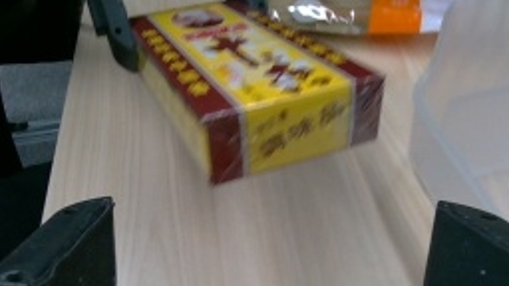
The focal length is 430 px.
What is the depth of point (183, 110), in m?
0.145
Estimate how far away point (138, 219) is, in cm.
25.5
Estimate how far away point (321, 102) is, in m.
0.139
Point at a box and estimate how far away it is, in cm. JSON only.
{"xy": [271, 102], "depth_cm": 13.4}
